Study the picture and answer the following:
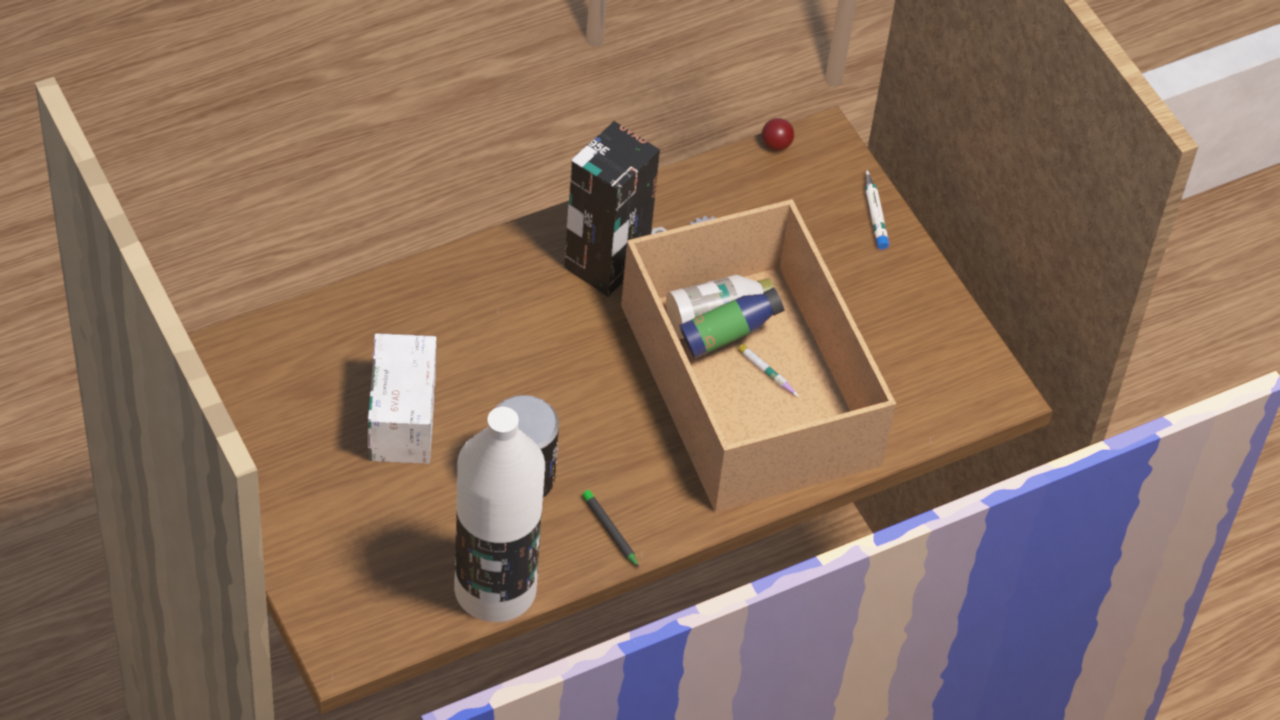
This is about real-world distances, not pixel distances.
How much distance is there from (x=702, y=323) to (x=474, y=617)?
434 mm

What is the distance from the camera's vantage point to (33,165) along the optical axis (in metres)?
4.555

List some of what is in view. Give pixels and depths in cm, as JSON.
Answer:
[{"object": "marker", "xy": [876, 213], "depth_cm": 359.0}, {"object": "pen", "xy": [765, 368], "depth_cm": 344.7}]

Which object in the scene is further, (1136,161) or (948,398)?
(948,398)

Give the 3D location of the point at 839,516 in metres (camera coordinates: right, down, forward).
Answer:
(0.280, 0.220, 4.269)

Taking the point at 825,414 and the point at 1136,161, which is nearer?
the point at 1136,161

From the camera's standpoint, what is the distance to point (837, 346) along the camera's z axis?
341.7cm

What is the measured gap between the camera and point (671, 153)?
15.247ft

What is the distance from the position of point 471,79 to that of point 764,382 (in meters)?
1.405

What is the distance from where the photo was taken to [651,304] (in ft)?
11.078

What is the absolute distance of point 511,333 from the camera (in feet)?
11.381

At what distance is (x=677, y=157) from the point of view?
4643mm

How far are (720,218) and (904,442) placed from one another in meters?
0.326

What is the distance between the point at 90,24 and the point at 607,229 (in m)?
1.591

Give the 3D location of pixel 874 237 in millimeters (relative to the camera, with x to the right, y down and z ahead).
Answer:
(276, -144, 3587)

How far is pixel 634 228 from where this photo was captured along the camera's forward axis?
3457 millimetres

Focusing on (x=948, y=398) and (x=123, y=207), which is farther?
(x=123, y=207)

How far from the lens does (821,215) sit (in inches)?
141.79
